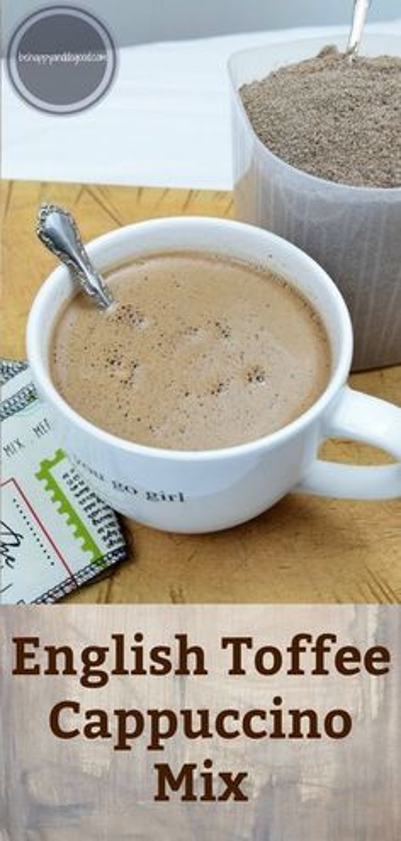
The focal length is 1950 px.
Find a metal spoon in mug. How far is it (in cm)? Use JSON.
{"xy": [72, 252], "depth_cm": 70.8}
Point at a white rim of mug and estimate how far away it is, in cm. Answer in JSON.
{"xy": [186, 454], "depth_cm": 66.3}
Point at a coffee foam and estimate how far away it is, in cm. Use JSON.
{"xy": [192, 352], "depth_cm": 69.9}
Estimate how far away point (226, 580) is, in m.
0.734
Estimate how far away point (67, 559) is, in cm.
73.1
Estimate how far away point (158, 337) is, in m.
0.703
